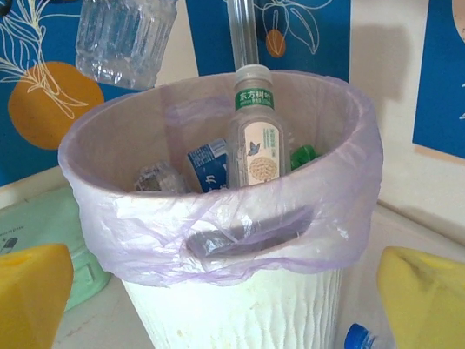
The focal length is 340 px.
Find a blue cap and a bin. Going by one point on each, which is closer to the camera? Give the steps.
Blue cap: at (358, 335), depth ~ 36.7 cm
Bin: at (225, 268), depth ~ 20.9 cm
Depths: 20.9 < 36.7
Answer: bin
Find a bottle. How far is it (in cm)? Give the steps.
Position in the image: (258, 144)
Edge pixels: (229, 126), (284, 126)
Apparent span = 284 - 229 = 55 px
True span ~ 5.2 cm
Depth = focal length * true span / apparent span = 340 * 5.2 / 55 = 32.1 cm
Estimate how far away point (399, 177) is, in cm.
58.7
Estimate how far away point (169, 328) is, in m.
0.28
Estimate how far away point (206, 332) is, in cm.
27.7
